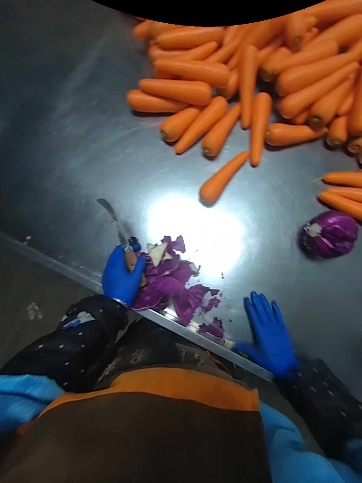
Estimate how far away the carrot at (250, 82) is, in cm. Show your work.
Edges: (250, 44), (242, 128)
Actual size parallel to the image plane ≈ 22.0 cm
Size in pixels = √((250 - 242)² + (128 - 44)²) = 84 px
Focal length ≈ 200 px
Distance = focal length × actual size / size in pixels = 200 × 22.0 / 84 = 52.4 cm
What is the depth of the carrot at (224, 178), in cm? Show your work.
Edges: (245, 150), (205, 205)
Actual size parallel to the image plane ≈ 17.8 cm
Size in pixels = √((245 - 205)² + (205 - 150)²) = 68 px
Distance = focal length × actual size / size in pixels = 200 × 17.8 / 68 = 52.4 cm
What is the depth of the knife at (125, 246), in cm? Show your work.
Edges: (103, 198), (143, 286)
Actual size parallel to the image plane ≈ 21.1 cm
Size in pixels = √((143 - 103)² + (286 - 198)²) = 97 px
Distance = focal length × actual size / size in pixels = 200 × 21.1 / 97 = 43.5 cm
